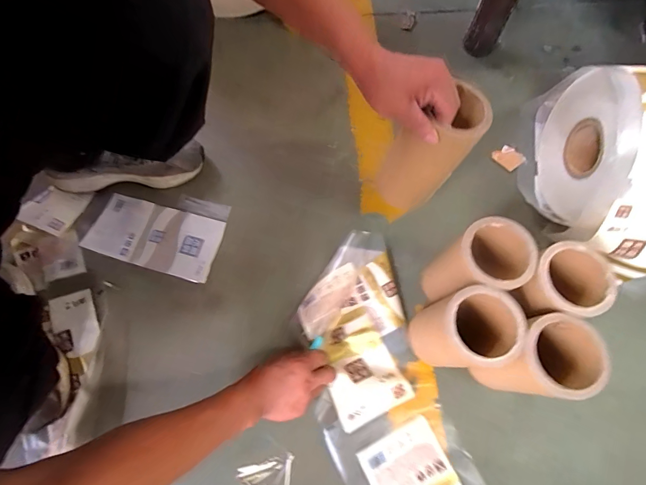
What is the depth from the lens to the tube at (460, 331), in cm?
50.3
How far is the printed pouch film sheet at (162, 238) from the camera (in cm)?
65.2
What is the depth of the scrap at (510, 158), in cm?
70.7
